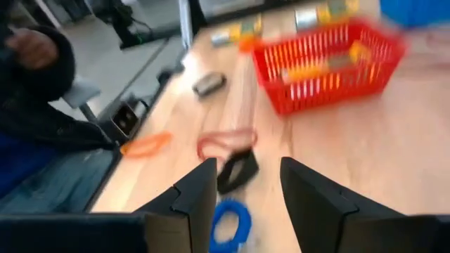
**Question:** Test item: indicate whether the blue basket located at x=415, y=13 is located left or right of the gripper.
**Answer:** I'm going with right.

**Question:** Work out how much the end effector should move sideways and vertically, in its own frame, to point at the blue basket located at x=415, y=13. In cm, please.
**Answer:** To line the gripper up with the blue basket located at x=415, y=13 in its own frame, it should move 26.6 cm right and 9.6 cm up.

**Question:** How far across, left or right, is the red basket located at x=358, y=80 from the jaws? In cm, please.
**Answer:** For the red basket located at x=358, y=80: 13.5 cm right.

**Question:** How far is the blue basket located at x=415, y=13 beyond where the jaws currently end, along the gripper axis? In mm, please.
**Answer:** The blue basket located at x=415, y=13: 273 mm.

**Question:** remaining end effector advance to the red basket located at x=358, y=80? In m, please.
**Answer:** Roughly 0.155 m.

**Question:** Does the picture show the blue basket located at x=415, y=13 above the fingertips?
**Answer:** Yes.

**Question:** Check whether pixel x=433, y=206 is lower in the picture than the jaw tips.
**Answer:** Yes.

